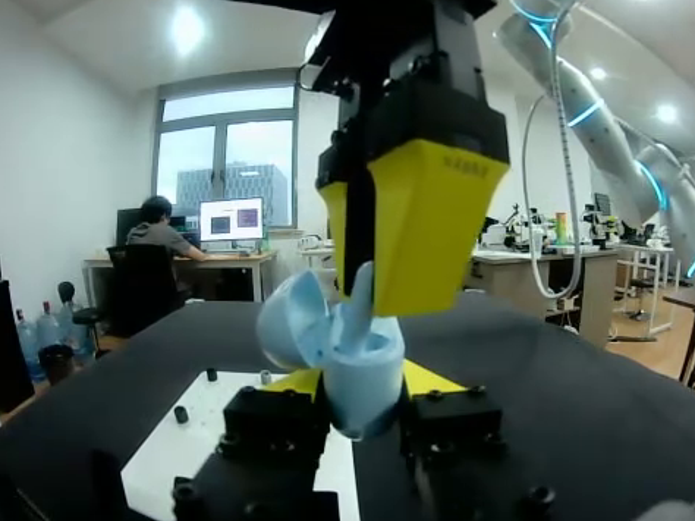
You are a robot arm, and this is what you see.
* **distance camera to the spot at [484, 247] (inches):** 72.5
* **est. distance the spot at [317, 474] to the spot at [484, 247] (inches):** 75.5
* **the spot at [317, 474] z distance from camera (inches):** 6.3
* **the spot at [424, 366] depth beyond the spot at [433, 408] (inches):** 9.9
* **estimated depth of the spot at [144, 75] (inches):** 84.1
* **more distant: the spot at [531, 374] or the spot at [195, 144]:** spot at [195, 144]
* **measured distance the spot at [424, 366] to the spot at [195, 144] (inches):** 128.2
